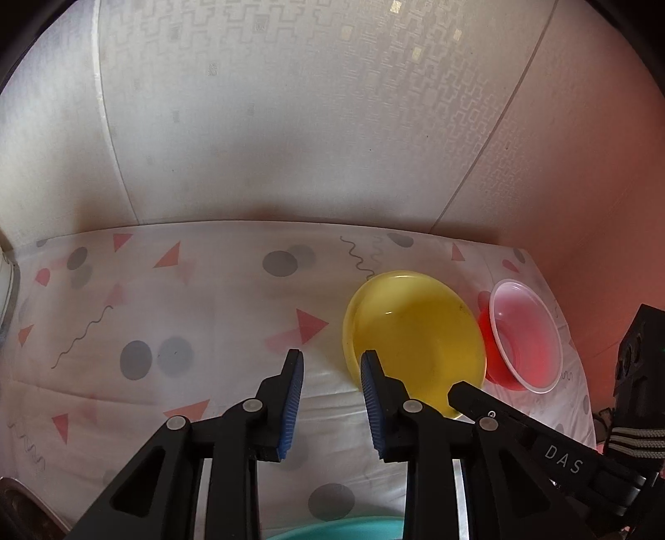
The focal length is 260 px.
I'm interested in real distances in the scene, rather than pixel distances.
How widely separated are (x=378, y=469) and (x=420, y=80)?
0.32 m

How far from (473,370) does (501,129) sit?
27.3cm

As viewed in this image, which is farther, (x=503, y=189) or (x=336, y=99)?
(x=503, y=189)

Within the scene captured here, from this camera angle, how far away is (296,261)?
0.23 metres

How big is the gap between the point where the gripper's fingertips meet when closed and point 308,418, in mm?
61

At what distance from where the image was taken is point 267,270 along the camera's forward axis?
21.5cm

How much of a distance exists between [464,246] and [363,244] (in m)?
0.15

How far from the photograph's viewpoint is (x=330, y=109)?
0.18m

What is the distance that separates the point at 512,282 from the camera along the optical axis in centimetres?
20.7

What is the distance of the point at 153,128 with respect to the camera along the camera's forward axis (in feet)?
0.46

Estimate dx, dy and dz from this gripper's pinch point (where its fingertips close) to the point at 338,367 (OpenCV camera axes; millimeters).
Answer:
(6, 22, 52)

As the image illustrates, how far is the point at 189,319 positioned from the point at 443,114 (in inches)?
11.72

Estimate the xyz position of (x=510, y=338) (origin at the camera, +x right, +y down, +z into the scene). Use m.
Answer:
(0.200, 0.054, 0.231)

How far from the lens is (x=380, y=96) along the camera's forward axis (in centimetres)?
17.1

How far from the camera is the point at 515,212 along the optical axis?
0.35m

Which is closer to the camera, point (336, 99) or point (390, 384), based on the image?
point (390, 384)

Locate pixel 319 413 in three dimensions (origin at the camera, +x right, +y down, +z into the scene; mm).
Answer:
(-8, 84, 162)

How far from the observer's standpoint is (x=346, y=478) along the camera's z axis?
0.14m

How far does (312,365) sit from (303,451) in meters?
0.06

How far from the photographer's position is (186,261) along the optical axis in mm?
200

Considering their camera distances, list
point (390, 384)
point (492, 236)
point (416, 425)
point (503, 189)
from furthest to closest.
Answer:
point (492, 236) → point (503, 189) → point (390, 384) → point (416, 425)

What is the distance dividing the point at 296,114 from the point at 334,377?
8.35 inches

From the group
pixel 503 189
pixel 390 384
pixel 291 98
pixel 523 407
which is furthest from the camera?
pixel 503 189

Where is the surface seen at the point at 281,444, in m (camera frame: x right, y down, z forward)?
(-0.015, 0.047, 0.067)

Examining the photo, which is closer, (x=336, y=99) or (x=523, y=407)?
(x=336, y=99)

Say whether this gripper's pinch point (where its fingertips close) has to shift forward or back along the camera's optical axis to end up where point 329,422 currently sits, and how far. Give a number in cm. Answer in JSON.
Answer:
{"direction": "forward", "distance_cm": 2.9}

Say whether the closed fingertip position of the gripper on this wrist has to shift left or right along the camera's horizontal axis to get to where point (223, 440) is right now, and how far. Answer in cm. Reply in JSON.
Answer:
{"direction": "left", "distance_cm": 3.0}
